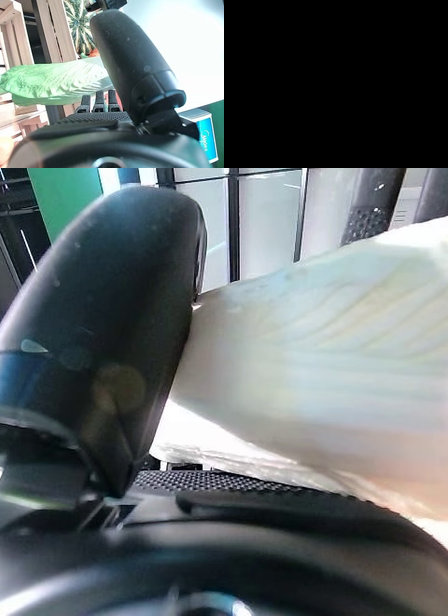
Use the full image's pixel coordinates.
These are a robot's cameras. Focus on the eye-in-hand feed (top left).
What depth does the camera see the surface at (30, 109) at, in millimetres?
392 mm, roughly.

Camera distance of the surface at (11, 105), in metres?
Estimated at 0.410 m.

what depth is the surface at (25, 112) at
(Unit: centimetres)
Maybe 39.3 cm.

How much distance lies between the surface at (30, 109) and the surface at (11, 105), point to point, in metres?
Around 0.090 m.

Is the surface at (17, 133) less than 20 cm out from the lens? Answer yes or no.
no

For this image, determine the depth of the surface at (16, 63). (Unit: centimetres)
Roughly 43.4 cm from the viewpoint.

